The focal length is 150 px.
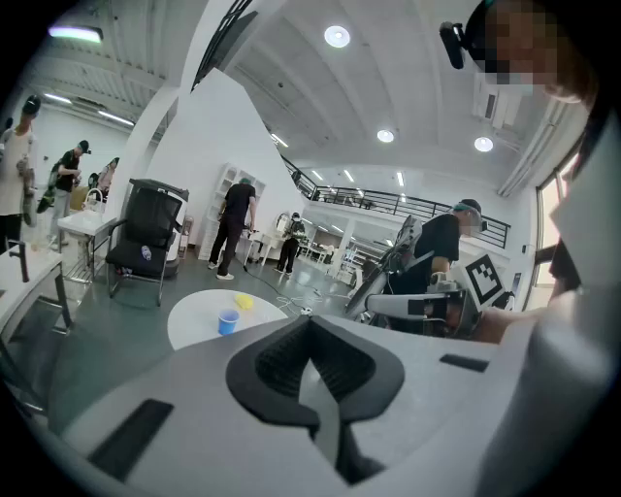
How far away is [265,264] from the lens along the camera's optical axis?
359.0cm

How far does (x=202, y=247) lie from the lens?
2.208 meters

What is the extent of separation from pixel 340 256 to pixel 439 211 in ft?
11.822

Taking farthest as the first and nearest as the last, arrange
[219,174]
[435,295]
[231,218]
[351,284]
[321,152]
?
[321,152] → [351,284] → [219,174] → [231,218] → [435,295]

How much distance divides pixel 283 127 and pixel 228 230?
6354 millimetres

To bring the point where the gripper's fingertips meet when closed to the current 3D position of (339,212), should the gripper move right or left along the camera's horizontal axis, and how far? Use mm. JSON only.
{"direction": "right", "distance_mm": 1126}

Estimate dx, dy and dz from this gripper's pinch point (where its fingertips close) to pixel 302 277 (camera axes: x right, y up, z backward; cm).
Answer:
(-19.2, -74.6, -374.3)

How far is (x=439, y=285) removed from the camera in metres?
0.171

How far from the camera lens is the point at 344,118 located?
13.760 ft

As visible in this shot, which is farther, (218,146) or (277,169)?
(277,169)

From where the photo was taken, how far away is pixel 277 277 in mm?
3110

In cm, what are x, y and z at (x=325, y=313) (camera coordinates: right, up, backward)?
(27.3, -110.0, -231.2)

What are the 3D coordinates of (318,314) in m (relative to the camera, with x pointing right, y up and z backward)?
(0.152, -1.059, -2.195)

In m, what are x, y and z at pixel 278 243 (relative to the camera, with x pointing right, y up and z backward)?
(-0.803, 0.109, -3.841)

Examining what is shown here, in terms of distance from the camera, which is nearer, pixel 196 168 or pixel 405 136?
pixel 196 168

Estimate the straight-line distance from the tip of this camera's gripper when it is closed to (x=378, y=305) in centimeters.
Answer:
10.9

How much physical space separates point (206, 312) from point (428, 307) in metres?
0.653

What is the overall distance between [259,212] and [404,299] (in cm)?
353.8

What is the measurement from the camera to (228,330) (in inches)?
15.50

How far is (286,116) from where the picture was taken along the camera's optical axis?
4924 mm

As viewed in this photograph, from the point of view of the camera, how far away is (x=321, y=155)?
637.5 cm

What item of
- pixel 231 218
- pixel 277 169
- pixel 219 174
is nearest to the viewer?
pixel 231 218

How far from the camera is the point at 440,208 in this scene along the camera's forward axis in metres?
3.542

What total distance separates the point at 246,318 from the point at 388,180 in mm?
7392

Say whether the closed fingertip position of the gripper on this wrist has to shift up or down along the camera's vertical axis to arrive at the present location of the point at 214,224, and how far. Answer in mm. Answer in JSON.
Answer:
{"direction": "up", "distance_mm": 443}

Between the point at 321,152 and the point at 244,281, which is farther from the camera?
the point at 321,152

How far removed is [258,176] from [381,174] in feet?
17.878
